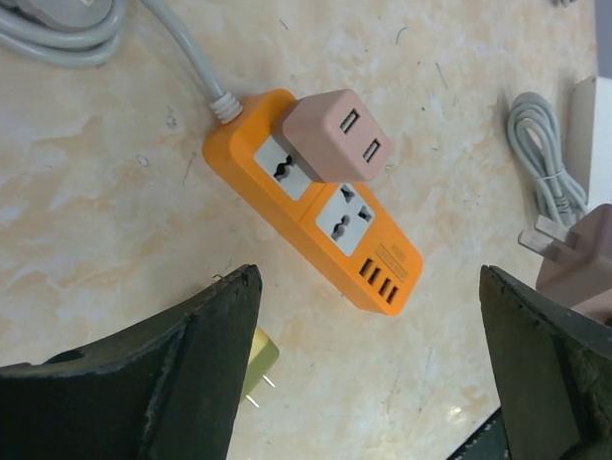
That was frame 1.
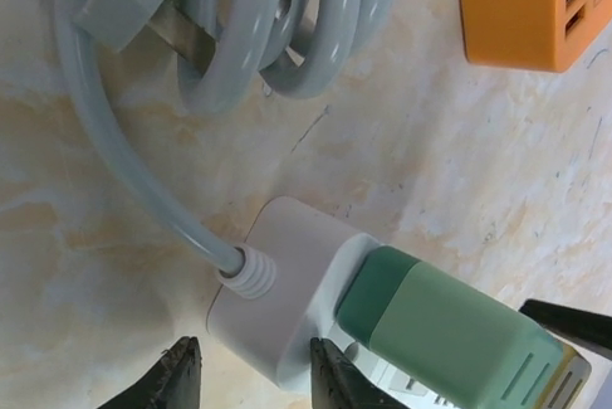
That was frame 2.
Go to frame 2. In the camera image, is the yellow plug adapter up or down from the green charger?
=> Up
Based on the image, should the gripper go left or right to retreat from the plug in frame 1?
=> Right
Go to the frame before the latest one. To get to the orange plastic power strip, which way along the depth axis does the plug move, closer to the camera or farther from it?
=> Farther
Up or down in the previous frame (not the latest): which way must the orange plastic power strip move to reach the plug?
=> Up
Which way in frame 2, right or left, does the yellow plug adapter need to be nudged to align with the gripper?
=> Left
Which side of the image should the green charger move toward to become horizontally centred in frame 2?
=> Left
